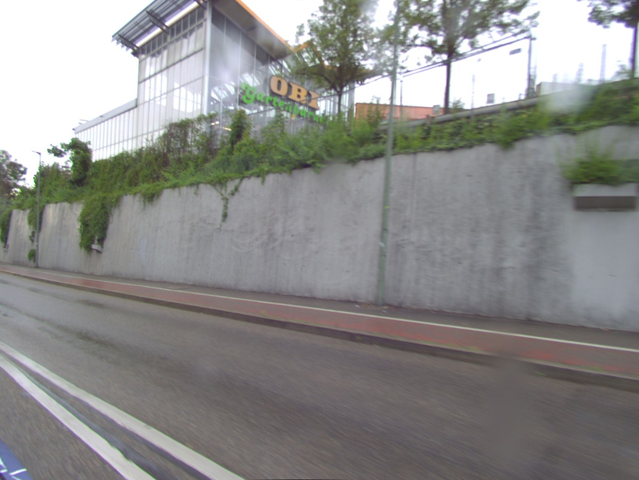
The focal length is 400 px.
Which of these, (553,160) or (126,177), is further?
(126,177)

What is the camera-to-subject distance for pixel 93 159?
85.8ft

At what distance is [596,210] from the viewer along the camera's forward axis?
22.4 feet

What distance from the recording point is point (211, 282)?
13.4 m

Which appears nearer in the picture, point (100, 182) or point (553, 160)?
point (553, 160)

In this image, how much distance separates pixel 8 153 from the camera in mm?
44316

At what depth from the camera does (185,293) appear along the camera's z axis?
40.8ft

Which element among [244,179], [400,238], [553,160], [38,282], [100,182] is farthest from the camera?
[100,182]

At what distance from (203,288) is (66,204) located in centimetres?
1815

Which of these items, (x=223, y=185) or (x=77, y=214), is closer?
(x=223, y=185)

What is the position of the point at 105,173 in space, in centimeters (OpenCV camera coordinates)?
(-1269, -381, 2300)

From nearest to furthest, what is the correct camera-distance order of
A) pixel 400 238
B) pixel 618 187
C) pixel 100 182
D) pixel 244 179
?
pixel 618 187, pixel 400 238, pixel 244 179, pixel 100 182

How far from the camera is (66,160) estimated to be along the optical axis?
24.7 metres

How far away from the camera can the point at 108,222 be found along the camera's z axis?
19.8 meters

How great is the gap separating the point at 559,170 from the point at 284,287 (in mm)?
6994

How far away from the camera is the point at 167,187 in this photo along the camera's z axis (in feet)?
54.6

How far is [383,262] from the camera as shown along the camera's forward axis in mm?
8770

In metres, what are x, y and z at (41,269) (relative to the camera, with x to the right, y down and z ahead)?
(-19.92, 2.04, 27.70)

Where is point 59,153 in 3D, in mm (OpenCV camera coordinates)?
(-16172, -5206, 24004)

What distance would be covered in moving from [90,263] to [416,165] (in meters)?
18.8

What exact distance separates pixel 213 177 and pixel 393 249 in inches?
301

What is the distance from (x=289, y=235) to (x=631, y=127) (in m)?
7.68

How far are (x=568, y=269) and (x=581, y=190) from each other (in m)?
1.29
